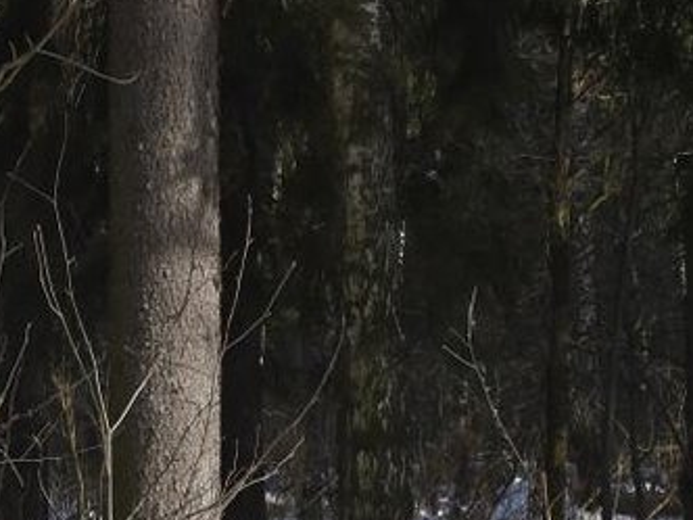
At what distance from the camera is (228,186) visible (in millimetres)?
14463

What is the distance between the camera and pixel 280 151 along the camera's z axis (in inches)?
573

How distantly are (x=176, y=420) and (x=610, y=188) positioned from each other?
559 inches

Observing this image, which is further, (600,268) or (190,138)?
(600,268)

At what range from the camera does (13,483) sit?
13830 mm

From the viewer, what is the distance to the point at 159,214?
273 inches

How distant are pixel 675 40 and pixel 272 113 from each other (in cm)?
297

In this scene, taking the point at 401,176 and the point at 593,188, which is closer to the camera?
the point at 401,176

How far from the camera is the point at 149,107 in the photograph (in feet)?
23.1

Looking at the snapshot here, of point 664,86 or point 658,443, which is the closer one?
point 664,86

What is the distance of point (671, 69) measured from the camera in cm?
1386

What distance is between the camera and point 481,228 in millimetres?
15055

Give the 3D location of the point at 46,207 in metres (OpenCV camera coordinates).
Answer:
(-2.17, -0.38, 13.91)

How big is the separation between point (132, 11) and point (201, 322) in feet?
3.87

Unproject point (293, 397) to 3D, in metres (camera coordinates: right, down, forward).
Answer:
(-0.48, 1.25, 17.29)

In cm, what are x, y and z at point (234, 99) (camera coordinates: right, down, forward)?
(-83, -119, 1434)

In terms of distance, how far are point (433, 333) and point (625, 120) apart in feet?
20.0

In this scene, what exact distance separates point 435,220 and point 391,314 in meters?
5.20

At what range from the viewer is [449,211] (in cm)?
1499

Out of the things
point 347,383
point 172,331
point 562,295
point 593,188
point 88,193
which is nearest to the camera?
point 172,331

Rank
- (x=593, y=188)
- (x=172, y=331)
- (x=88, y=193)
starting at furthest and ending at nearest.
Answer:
1. (x=593, y=188)
2. (x=88, y=193)
3. (x=172, y=331)

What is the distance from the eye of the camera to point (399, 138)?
1469cm

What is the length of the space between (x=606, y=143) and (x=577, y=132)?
375 millimetres
